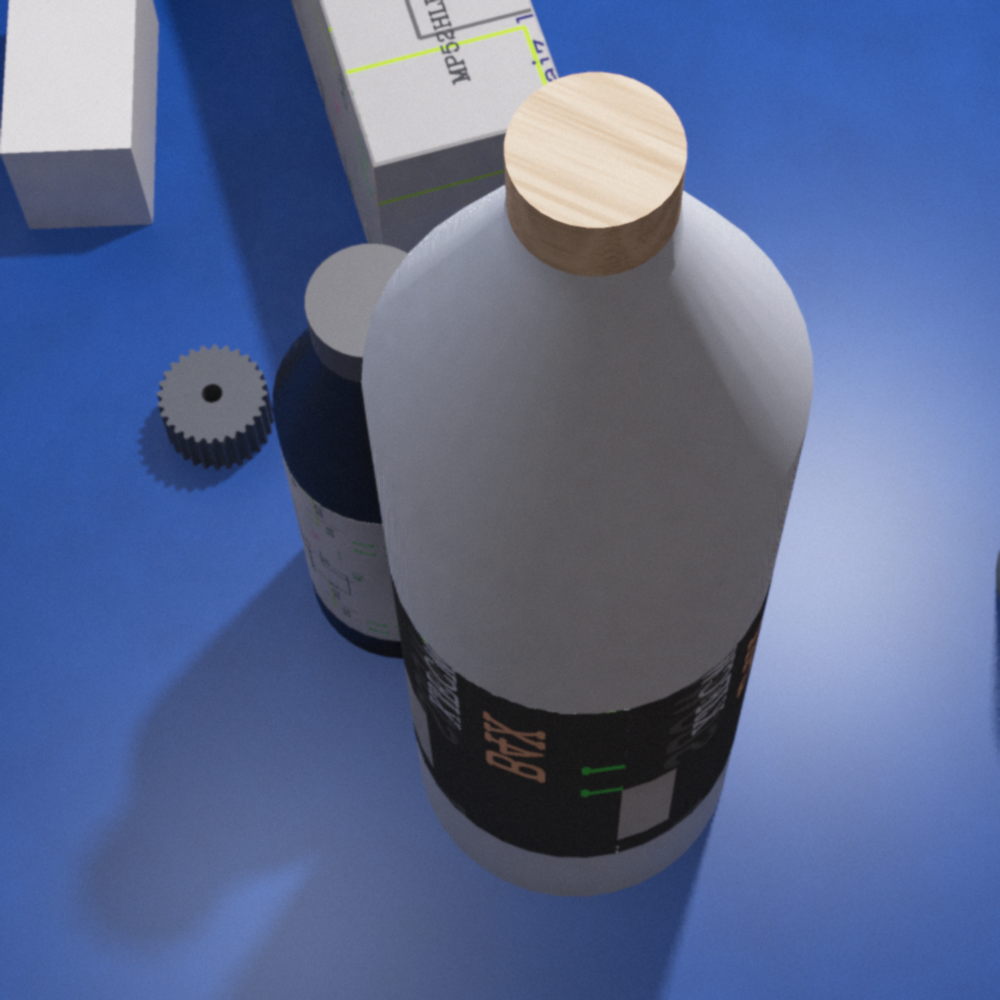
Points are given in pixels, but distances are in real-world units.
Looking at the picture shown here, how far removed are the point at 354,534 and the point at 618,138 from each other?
0.232 m

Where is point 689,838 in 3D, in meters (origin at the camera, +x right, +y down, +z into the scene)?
(0.052, 0.093, 0.646)

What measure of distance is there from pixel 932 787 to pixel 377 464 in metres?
0.263

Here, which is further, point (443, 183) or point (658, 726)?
point (443, 183)

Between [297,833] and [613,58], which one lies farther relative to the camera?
[613,58]

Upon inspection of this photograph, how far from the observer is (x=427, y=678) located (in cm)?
54.2

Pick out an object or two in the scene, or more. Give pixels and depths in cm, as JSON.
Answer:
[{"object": "bottle", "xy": [583, 490], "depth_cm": 42.7}]

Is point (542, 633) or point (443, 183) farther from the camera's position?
point (443, 183)

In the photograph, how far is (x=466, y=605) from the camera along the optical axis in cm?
47.2

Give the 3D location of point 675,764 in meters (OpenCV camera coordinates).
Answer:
(0.042, 0.063, 0.563)

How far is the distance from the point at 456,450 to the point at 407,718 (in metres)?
0.252

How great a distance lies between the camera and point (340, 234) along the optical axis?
74.0 cm

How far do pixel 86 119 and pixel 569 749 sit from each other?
0.923ft

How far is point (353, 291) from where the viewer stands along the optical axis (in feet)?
1.786

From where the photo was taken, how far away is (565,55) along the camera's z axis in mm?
766

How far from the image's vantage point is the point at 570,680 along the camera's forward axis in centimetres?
49.1

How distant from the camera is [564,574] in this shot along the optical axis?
0.439m

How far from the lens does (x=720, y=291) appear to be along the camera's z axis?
1.378ft
